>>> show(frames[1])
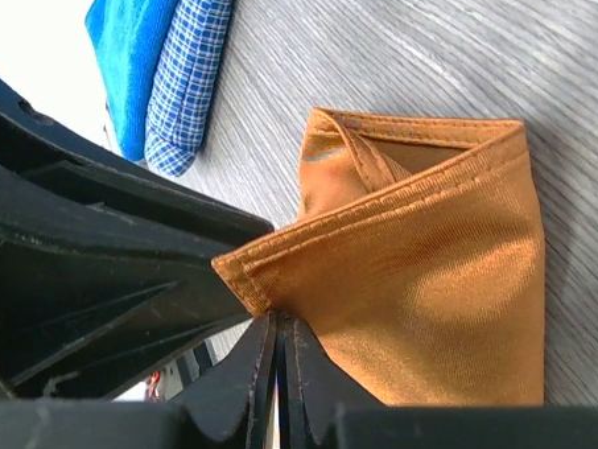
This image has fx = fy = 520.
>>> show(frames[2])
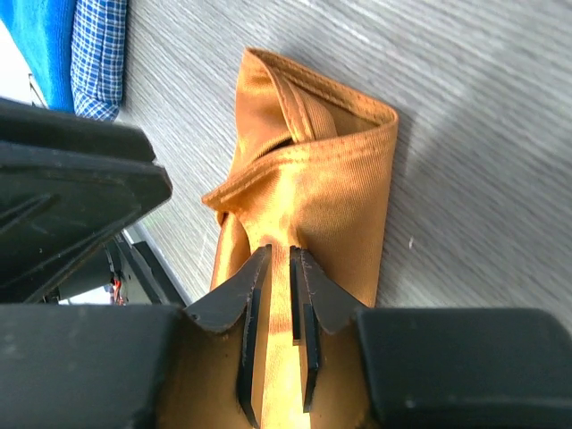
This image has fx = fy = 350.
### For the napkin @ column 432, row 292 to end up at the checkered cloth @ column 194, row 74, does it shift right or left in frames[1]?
Left.

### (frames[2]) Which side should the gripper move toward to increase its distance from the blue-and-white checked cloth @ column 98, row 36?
Right.

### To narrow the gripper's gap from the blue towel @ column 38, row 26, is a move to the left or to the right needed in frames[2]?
Left.

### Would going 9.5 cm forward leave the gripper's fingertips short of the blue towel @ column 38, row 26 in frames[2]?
Yep.

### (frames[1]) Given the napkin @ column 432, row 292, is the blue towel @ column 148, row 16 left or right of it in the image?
Left.

